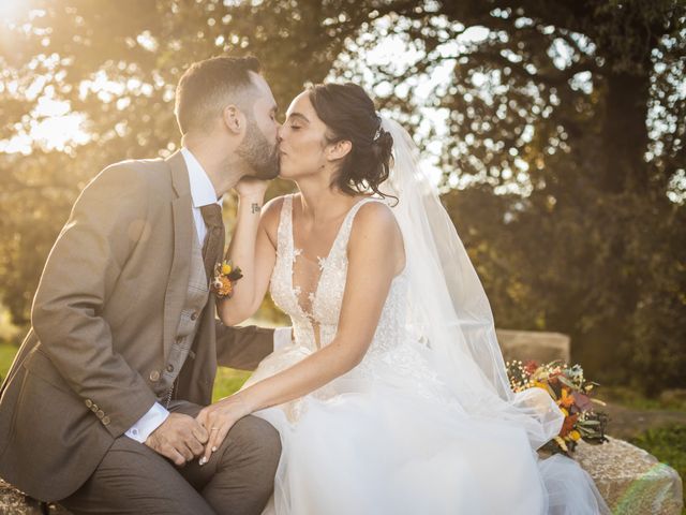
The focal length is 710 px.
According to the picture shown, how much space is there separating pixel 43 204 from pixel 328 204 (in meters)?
8.17

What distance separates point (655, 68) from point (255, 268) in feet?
16.6

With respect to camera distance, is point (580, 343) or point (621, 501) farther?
point (580, 343)

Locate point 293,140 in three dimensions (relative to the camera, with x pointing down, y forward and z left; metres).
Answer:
(-0.62, 3.78, 0.26)

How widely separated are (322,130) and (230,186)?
0.58 m

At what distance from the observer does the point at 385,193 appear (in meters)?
4.07

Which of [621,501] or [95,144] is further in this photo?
[95,144]

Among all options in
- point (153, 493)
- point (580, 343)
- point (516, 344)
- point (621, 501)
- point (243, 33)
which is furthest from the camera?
point (580, 343)

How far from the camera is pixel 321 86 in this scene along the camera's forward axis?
12.4 feet

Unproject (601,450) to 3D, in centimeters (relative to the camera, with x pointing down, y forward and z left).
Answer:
(114, 421, -153)

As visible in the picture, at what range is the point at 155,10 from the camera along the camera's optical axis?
721 cm

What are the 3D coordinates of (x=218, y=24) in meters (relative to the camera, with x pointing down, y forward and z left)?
(-2.23, 6.80, 1.20)

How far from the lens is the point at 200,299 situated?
326 cm

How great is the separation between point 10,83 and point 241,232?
5.49 metres

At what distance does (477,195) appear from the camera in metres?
8.65

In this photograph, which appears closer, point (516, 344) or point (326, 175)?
point (326, 175)

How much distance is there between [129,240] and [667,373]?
28.5ft

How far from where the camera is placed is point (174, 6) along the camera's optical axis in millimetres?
7148

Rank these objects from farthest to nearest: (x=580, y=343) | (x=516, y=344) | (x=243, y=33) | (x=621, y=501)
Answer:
(x=580, y=343) > (x=516, y=344) > (x=243, y=33) > (x=621, y=501)

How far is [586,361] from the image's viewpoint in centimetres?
997

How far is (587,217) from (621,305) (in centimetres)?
144

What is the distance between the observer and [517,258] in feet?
29.8

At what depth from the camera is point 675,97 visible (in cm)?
712
